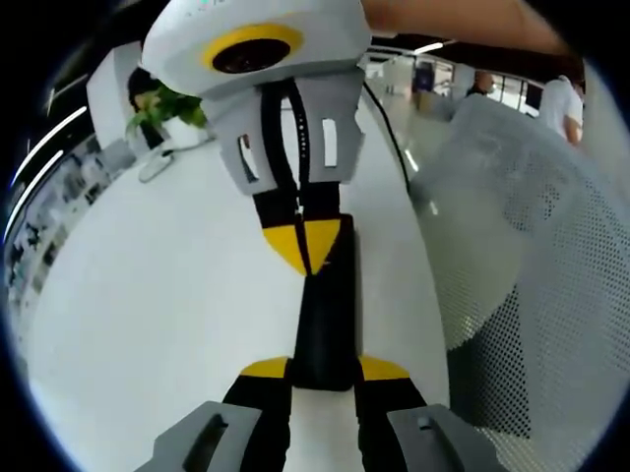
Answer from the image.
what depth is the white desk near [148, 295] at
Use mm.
Approximately 161 mm.

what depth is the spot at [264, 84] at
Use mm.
Approximately 75 mm.

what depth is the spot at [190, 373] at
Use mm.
Approximately 115 mm.

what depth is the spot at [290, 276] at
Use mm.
Approximately 171 mm.

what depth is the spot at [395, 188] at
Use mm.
Approximately 249 mm.

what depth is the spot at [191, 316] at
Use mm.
Approximately 148 mm.

